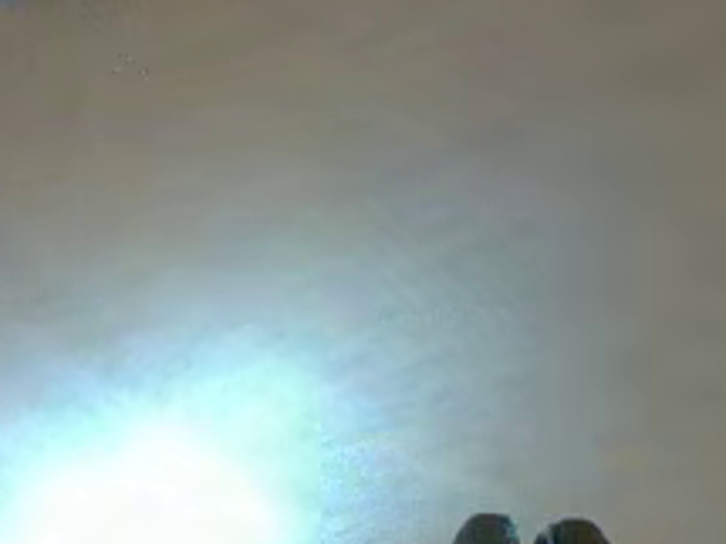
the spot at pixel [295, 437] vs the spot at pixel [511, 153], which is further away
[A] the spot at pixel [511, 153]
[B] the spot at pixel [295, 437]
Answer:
B
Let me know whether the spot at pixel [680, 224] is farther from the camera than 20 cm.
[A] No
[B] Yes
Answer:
B
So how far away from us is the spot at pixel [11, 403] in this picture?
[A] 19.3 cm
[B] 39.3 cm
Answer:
B
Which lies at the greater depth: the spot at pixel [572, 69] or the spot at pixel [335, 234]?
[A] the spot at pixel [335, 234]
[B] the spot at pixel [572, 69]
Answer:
A
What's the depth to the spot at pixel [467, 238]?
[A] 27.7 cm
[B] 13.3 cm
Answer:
A
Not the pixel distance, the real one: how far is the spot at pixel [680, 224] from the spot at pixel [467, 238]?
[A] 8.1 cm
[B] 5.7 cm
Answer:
B
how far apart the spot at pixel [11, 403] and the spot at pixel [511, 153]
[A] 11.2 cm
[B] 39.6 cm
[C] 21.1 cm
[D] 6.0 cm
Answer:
C
